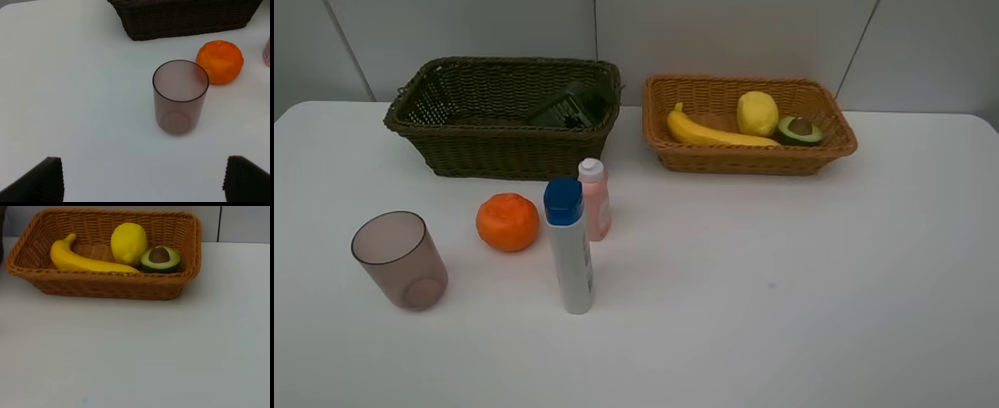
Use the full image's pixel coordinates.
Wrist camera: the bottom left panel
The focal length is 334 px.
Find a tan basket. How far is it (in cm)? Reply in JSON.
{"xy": [111, 286], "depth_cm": 51.7}
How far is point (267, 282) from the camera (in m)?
0.585
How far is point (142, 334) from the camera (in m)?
0.504
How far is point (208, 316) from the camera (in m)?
0.530
